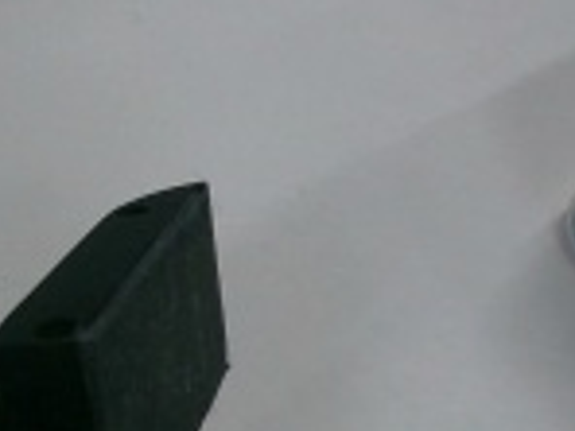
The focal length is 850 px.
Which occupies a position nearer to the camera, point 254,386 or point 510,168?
point 254,386

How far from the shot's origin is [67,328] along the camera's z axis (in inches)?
3.08

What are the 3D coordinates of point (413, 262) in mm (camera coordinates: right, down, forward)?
(29, 11, 191)

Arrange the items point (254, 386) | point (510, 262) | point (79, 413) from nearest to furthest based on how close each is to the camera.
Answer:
point (79, 413), point (254, 386), point (510, 262)

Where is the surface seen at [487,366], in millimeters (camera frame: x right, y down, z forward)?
(44, 34, 181)

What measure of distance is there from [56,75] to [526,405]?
12.5cm

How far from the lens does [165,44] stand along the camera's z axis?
0.205 meters

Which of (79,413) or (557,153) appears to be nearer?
(79,413)

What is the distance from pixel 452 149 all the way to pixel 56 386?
15.2cm

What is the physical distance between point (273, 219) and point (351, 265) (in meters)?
0.020

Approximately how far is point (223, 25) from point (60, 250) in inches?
2.87

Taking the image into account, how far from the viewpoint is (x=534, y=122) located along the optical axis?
0.736 ft

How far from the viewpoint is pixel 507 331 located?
0.187 meters

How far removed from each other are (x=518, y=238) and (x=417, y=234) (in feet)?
0.090

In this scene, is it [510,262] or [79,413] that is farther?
[510,262]

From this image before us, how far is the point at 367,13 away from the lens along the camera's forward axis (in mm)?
228

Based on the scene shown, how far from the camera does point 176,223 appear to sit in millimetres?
98

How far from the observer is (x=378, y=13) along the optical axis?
230 mm

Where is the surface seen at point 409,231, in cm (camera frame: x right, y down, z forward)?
(2.9, 0.4, 19.5)

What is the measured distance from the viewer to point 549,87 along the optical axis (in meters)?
0.233

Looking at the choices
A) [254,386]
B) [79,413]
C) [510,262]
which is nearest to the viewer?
[79,413]

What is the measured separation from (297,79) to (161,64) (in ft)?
0.105

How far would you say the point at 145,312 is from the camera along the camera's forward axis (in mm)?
87
